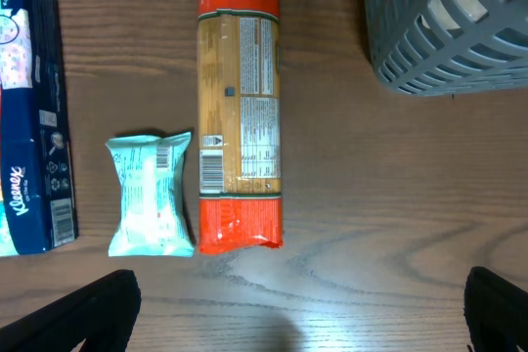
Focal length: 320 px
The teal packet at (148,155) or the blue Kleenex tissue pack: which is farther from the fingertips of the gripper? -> the blue Kleenex tissue pack
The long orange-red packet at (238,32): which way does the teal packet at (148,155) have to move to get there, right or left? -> right
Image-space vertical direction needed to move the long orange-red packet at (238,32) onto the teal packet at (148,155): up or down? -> down
